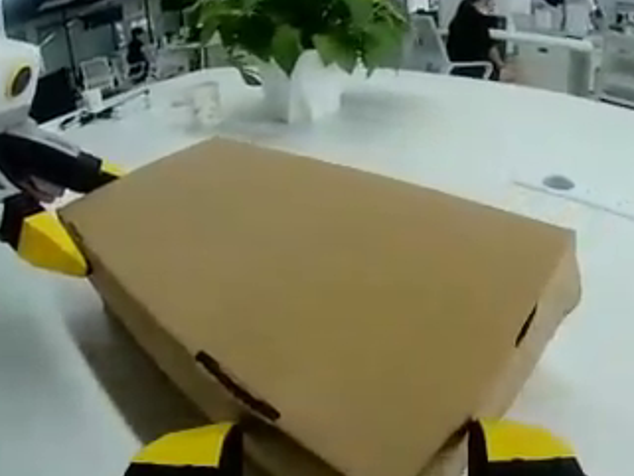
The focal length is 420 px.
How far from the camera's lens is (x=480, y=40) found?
2457 mm

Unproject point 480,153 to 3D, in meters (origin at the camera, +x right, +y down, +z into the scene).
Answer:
(0.218, -0.115, 0.520)

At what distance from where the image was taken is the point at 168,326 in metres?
0.14

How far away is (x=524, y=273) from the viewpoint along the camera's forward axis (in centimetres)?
14.4

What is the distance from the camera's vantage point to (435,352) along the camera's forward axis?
118 millimetres

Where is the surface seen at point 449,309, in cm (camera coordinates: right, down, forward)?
(4.4, 2.4, 13.3)

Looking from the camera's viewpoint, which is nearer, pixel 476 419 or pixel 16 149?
pixel 476 419

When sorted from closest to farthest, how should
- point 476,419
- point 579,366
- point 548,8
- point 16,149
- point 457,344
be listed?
point 476,419 < point 457,344 < point 579,366 < point 16,149 < point 548,8

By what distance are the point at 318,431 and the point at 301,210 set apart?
123mm

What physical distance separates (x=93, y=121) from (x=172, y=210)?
3.496ft

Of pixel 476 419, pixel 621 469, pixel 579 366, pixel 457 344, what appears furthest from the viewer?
pixel 579 366

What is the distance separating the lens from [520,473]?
0.07 metres

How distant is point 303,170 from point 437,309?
5.49 inches

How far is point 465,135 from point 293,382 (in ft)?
1.83

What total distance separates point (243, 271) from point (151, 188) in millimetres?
126

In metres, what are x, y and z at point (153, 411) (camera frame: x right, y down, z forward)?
(-0.099, 0.102, 0.219)

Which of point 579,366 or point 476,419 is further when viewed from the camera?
point 579,366

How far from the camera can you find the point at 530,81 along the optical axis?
8.682ft

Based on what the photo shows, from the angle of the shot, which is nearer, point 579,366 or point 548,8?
point 579,366

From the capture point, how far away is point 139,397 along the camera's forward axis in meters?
0.23

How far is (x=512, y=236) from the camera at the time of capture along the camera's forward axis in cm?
16.5

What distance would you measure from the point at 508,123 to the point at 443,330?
0.63 metres

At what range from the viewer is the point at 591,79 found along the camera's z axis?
2.47m
